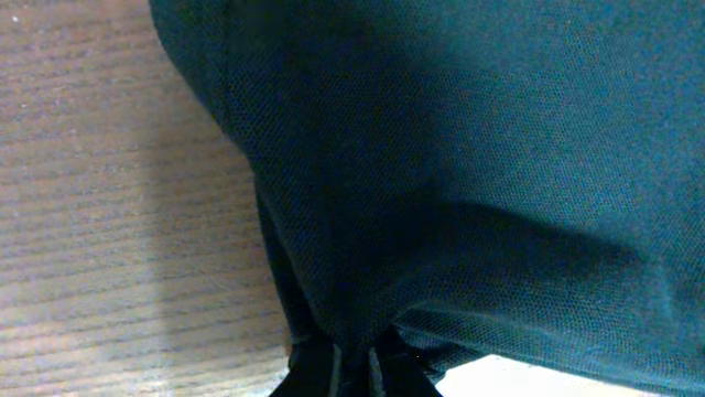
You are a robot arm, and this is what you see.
| the spot at pixel (318, 200) camera range | 9.2cm |
| the spot at pixel (559, 373)–the black fabric at (463, 167) distance | 7.1cm |
| camera depth of the black fabric at (463, 167) | 9.8cm |
